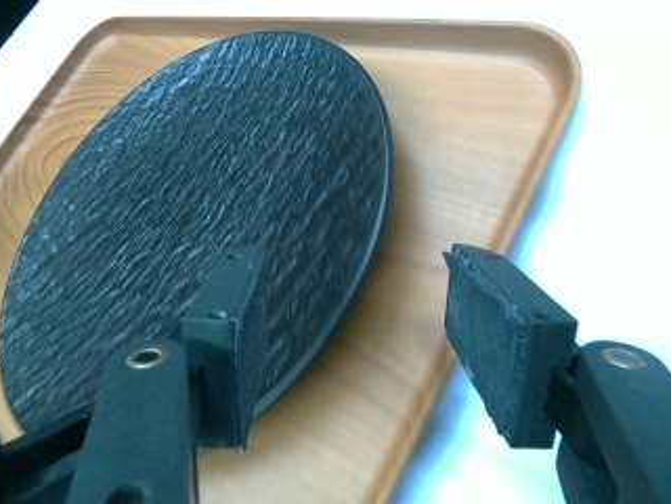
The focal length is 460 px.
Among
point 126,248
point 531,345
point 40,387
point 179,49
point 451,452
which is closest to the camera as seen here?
point 531,345

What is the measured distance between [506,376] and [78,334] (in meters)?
0.192

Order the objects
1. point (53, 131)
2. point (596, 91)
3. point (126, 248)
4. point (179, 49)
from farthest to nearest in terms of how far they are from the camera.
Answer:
1. point (53, 131)
2. point (179, 49)
3. point (126, 248)
4. point (596, 91)

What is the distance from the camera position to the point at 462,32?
193 millimetres

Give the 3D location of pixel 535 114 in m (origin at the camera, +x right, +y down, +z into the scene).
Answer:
(0.073, -0.050, 0.169)

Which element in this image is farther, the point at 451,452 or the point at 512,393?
the point at 451,452

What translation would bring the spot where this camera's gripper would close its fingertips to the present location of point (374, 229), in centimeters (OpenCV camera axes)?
(0.8, -1.4, 4.0)

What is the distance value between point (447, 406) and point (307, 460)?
0.049 meters

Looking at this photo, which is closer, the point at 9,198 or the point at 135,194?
the point at 135,194

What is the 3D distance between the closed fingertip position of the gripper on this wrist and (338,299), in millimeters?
35

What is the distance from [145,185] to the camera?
231mm

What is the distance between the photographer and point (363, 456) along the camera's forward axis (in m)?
0.141

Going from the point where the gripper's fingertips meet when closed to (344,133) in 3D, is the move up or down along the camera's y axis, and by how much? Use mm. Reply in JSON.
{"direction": "up", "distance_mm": 53}

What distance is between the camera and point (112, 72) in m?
0.337

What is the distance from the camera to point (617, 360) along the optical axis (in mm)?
68

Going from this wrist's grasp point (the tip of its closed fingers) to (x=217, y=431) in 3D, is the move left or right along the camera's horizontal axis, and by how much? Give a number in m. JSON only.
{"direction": "left", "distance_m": 0.024}

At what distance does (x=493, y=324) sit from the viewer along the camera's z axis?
0.081m

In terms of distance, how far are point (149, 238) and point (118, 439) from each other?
176mm

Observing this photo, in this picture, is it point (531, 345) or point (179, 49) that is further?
point (179, 49)

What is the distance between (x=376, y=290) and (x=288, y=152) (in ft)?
0.236

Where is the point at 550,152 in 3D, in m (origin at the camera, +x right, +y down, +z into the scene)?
(0.072, -0.033, 0.155)

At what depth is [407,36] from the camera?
0.686 ft

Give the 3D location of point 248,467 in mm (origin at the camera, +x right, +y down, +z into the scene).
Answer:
(-30, 74, 156)

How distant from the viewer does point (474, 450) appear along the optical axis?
0.440 ft

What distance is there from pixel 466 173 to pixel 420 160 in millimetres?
20

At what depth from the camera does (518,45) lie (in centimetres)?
18.0

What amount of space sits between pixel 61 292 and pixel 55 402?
0.057 metres
